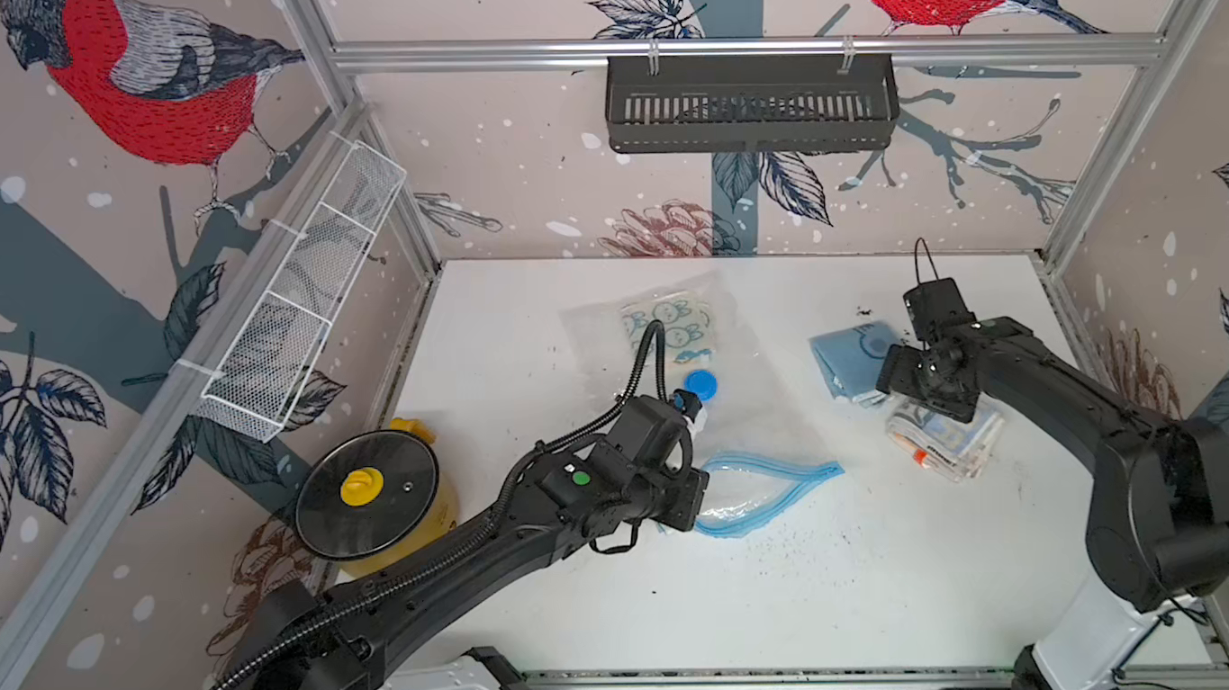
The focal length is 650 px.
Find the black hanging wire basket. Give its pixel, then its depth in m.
(655, 103), 0.954 m
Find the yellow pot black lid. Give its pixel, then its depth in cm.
(366, 490), 79.0 cm
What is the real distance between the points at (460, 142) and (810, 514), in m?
0.809
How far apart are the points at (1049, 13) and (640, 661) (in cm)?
103.9
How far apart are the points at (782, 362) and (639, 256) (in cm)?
37.7
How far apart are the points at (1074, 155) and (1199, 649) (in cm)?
74.0
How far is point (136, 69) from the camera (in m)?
0.662
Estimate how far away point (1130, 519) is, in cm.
47.8
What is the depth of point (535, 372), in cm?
106.7
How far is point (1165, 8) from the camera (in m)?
0.907
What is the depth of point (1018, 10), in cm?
92.4
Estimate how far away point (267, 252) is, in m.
0.764
